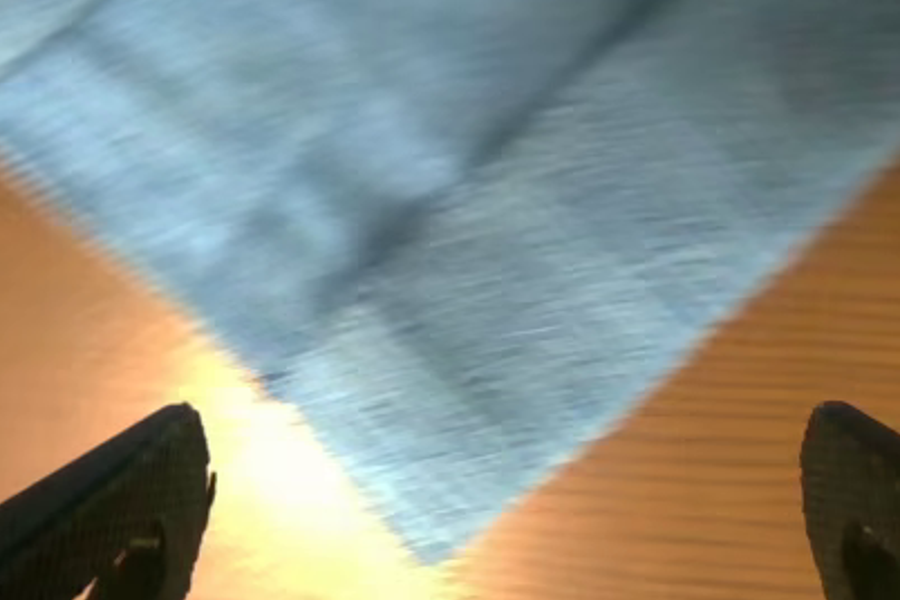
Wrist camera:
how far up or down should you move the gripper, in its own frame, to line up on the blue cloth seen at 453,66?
Up by 3.2 cm
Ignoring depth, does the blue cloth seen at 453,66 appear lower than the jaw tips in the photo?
No
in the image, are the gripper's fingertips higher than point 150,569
Yes
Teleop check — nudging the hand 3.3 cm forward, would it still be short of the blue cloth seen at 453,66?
Yes
